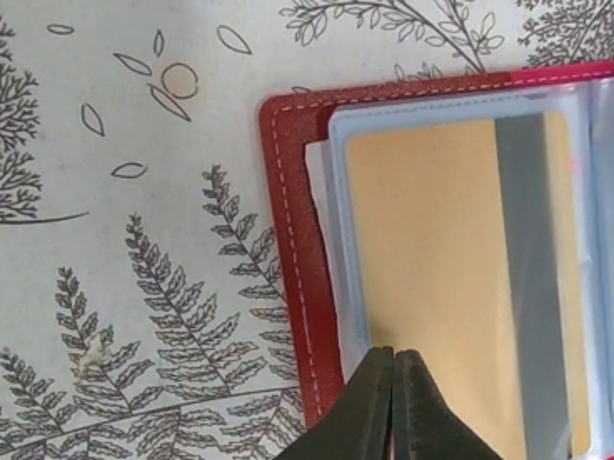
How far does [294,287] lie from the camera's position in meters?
0.163

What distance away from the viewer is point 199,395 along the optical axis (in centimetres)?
16.3

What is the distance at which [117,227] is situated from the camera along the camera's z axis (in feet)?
0.516

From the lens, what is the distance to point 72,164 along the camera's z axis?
155mm

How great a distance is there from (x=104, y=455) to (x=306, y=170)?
0.076 metres

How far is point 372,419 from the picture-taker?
101mm

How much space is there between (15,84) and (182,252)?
0.151 ft

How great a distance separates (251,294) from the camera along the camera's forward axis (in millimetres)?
162

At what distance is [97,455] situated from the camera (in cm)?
16.1

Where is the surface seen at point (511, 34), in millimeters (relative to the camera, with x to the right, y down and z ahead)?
(48, -46, 166)

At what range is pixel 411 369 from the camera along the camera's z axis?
5.01 inches

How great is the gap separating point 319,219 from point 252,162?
0.74 inches

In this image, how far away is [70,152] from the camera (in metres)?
0.155

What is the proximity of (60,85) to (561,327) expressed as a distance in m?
0.122

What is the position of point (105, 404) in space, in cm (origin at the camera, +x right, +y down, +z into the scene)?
(-4.3, 3.8, 16.0)

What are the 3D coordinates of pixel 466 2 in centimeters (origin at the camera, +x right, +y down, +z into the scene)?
(3.7, -5.2, 16.3)

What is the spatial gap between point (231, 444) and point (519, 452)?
0.227 ft

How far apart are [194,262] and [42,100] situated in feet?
0.144
